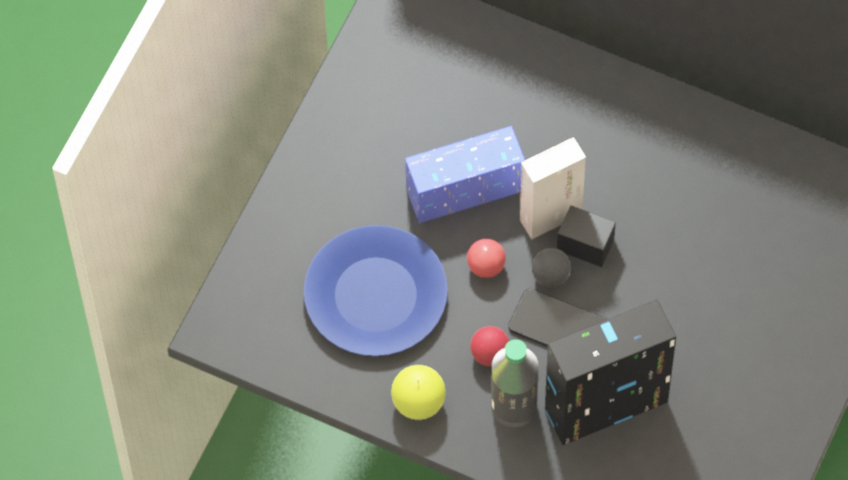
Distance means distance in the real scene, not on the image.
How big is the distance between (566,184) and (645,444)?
388mm

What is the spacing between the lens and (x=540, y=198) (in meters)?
5.228

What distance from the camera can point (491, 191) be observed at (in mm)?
5336

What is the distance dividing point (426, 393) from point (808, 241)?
24.43 inches

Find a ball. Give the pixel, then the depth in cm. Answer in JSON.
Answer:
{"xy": [486, 258], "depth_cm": 526.6}

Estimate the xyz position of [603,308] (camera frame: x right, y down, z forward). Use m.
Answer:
(0.260, 0.099, 5.289)

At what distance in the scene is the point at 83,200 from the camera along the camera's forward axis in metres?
4.963

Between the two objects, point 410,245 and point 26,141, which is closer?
point 410,245

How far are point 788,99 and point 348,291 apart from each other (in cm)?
73.5

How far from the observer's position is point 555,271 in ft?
17.254

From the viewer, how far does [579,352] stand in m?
5.006

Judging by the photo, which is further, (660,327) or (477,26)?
(477,26)

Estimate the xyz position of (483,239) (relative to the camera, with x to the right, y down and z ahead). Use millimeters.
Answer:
(86, -1, 5297)

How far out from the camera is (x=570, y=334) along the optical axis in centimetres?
501.9

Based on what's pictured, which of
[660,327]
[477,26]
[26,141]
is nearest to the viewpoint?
[660,327]

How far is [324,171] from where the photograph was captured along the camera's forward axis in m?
5.389

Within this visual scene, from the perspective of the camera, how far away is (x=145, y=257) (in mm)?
5371

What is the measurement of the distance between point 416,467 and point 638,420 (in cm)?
102.3
